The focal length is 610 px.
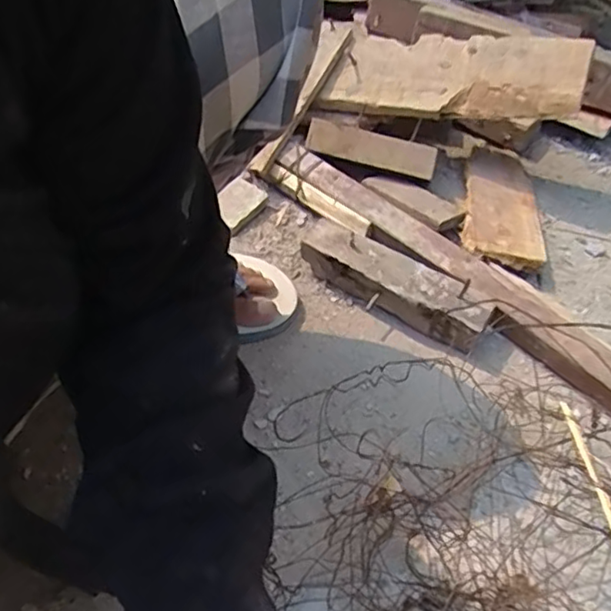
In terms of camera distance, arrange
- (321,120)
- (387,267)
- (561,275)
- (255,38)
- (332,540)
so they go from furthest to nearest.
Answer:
(321,120) > (561,275) > (387,267) > (332,540) > (255,38)

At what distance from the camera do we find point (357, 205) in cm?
68.3

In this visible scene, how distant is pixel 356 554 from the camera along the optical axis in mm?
424

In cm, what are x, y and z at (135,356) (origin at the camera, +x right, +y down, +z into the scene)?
(-7.4, 2.2, 26.8)

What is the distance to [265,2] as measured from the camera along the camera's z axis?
0.336 meters

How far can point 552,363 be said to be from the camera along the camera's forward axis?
1.886ft

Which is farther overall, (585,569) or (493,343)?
(493,343)

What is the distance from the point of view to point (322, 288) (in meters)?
0.647

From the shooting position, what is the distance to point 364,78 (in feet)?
2.534

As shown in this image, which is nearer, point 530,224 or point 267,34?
point 267,34

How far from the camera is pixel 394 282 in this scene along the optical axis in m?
0.589

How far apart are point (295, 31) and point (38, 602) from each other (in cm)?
41.8

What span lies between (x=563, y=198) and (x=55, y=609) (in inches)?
27.63

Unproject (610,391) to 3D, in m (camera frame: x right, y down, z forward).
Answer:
(0.269, 0.076, 0.543)

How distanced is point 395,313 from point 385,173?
8.23 inches

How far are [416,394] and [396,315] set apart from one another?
0.090 metres

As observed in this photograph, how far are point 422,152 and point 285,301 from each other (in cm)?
26.0

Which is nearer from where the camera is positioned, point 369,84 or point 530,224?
point 530,224

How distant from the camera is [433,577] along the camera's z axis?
0.452 meters

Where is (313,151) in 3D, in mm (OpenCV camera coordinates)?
(10, -185, 742)

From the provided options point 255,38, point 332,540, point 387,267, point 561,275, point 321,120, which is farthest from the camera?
point 321,120

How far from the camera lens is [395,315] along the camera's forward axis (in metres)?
0.614

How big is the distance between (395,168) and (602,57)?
0.323 m
